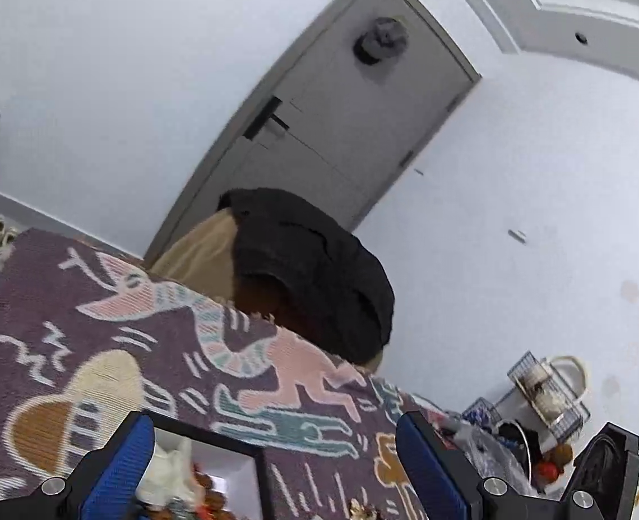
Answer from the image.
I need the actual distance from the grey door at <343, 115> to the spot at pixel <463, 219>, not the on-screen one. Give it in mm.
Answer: About 737 millimeters.
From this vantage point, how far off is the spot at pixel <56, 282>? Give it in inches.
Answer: About 11.0 inches.
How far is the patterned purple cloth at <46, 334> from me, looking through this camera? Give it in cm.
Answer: About 22.8 centimeters.
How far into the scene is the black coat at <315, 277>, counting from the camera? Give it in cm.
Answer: About 72.3 centimeters.
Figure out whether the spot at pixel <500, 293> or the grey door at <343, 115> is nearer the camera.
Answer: The spot at pixel <500, 293>.
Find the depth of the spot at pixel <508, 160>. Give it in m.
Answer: About 1.337 meters.
